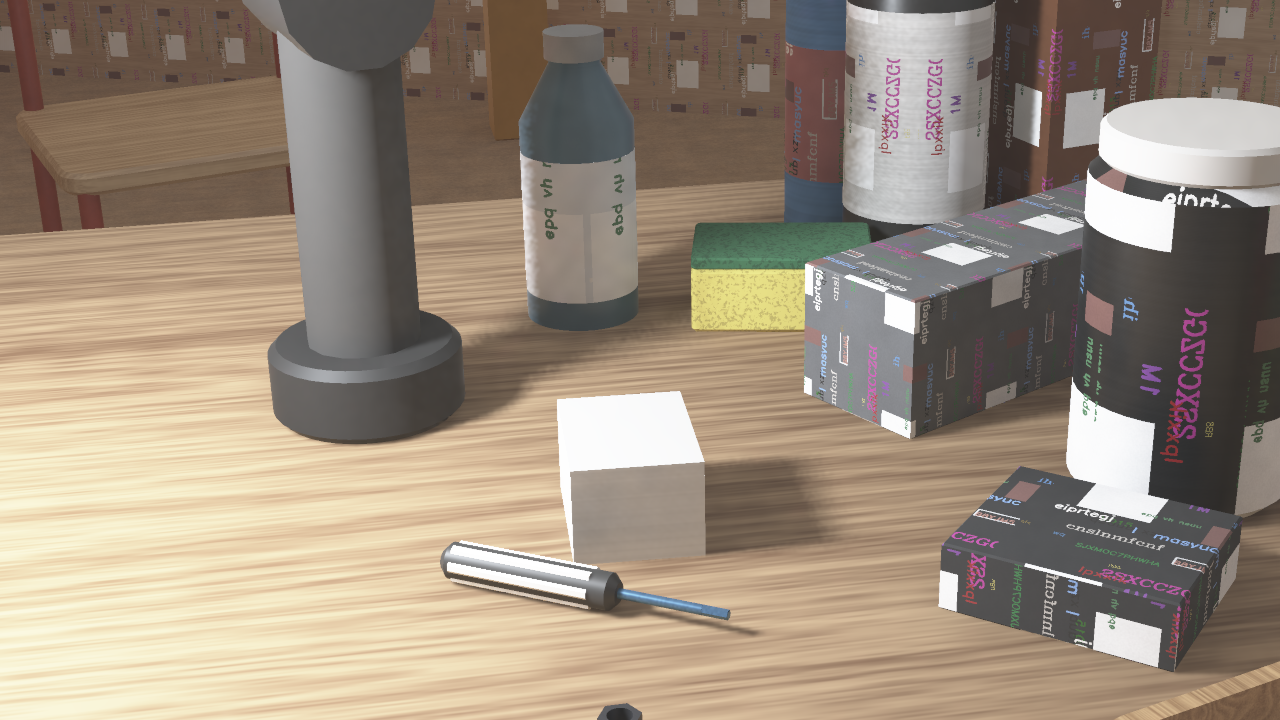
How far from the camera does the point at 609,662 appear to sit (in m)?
0.620

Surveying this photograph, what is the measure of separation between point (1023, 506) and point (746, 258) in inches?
10.45

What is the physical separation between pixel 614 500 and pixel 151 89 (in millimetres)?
4282

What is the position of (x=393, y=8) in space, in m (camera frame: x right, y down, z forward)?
(-0.101, -0.144, 0.732)

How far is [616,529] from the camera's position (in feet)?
2.235

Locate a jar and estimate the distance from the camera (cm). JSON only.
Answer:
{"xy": [1181, 306], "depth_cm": 66.7}

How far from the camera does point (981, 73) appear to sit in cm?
91.6

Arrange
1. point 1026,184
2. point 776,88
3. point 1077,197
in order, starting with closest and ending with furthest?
point 1077,197, point 1026,184, point 776,88

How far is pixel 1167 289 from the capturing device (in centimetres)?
66.7

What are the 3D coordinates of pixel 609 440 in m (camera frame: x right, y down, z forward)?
(-0.012, 0.031, 0.695)

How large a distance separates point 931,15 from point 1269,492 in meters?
0.310

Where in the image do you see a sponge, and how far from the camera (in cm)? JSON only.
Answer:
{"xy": [760, 272], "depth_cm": 89.3}

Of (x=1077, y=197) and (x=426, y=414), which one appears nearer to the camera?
(x=426, y=414)

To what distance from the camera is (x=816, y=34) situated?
0.977m

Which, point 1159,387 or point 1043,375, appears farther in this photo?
point 1043,375

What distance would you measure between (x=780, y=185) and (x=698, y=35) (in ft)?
10.459

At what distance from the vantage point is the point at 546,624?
645 millimetres

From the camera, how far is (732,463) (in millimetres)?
765

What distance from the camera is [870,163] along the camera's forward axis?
93.2 centimetres
